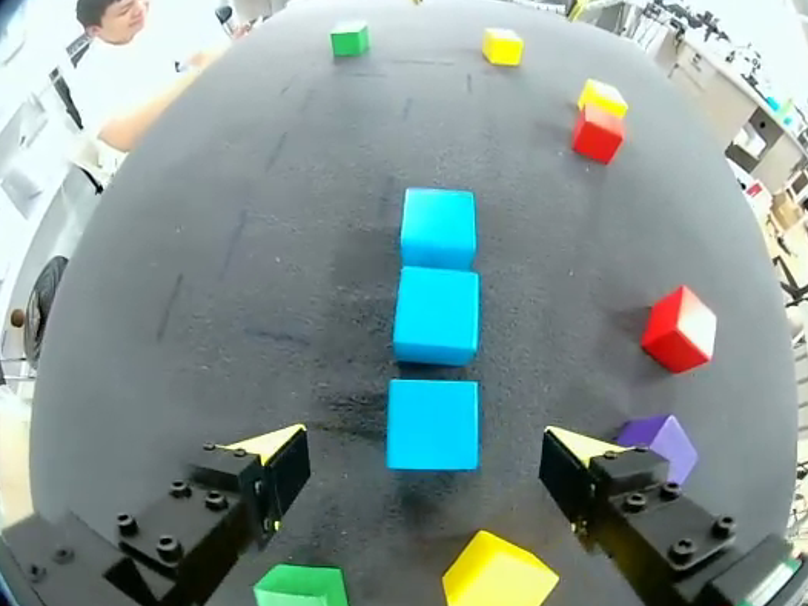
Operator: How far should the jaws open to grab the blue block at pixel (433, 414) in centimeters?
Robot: 3.0 centimeters
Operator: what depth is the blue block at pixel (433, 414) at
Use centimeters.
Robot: 10.3 centimeters
